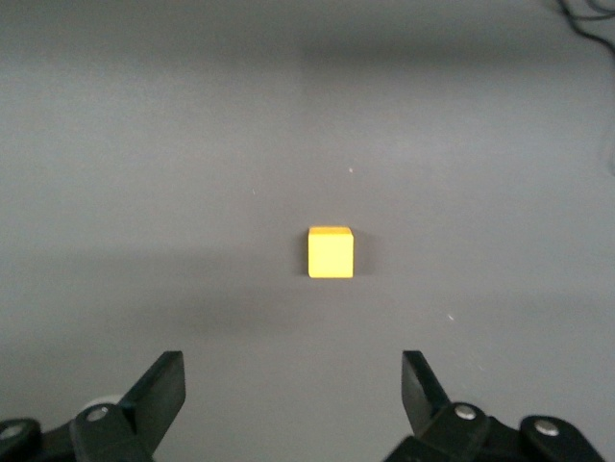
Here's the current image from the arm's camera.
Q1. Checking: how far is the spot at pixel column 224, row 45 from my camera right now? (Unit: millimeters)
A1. 428 millimeters

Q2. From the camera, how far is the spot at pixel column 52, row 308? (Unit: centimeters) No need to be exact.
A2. 49 centimeters

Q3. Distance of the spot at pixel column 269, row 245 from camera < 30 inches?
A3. Yes

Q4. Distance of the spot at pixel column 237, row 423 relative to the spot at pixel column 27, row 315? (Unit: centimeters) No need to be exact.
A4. 32 centimeters

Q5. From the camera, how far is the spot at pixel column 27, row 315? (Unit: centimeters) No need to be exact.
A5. 49 centimeters

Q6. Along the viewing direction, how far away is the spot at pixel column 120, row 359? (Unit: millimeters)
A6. 499 millimeters

